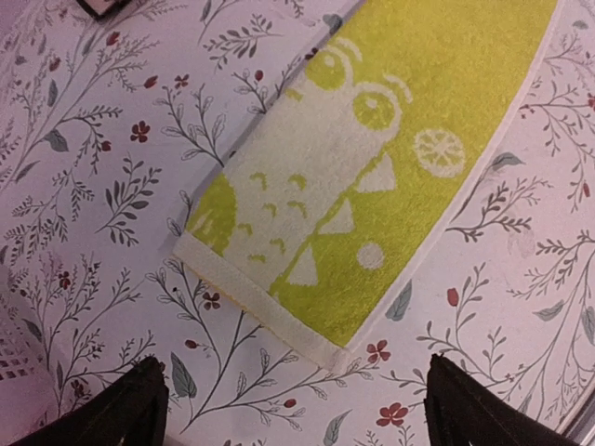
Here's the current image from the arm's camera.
how to center the jaws on the towel at (317, 223)? left or right, up or down, how much
Tell me briefly.
=> Jog 1.2 cm right and 1.0 cm up.
